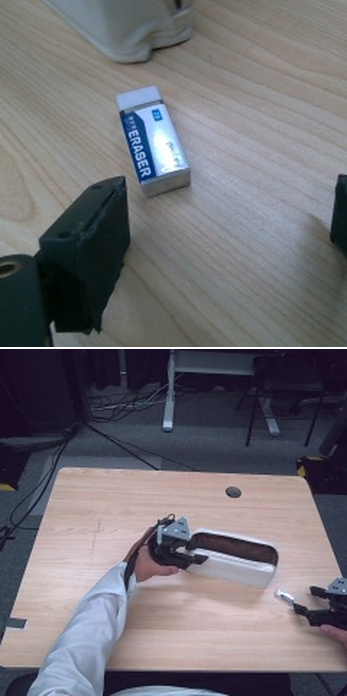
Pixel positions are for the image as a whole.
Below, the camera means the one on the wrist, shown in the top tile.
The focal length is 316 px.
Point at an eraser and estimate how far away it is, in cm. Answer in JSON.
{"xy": [154, 149], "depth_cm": 10.7}
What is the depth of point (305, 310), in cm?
9.3
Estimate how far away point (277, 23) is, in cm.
16.2
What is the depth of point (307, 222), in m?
0.108
